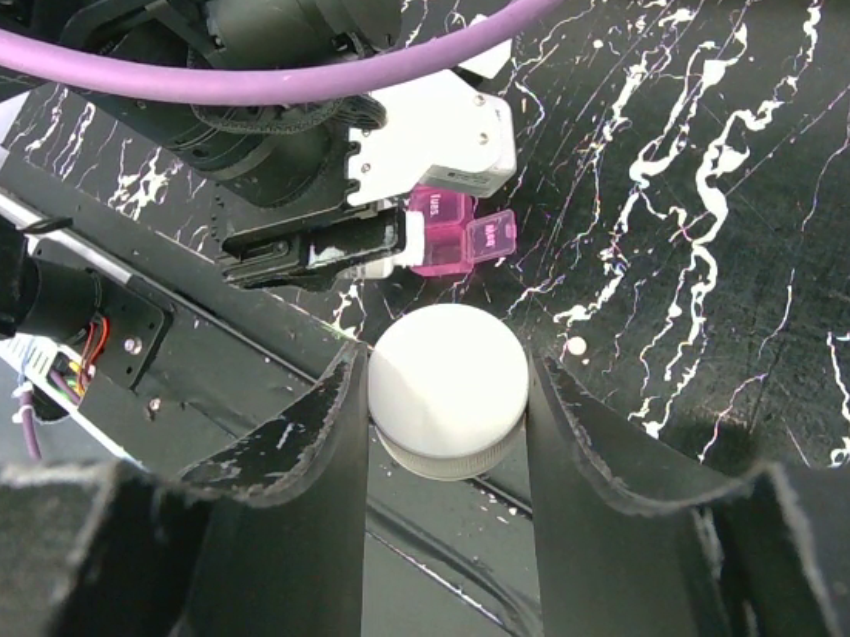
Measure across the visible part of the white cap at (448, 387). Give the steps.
True size ~ 4.0 cm
Opposite edges: (448, 304), (448, 478)
Size in pixels = 478 - 304 = 174 px
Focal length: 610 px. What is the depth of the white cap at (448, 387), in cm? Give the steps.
Distance = focal length * true size / size in pixels = 610 * 4.0 / 174 = 14.0 cm
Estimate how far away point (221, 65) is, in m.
0.192
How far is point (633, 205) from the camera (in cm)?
37.6
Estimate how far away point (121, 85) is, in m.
0.146
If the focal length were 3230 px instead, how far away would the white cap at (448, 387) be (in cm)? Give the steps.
Distance = focal length * true size / size in pixels = 3230 * 4.0 / 174 = 74.3 cm
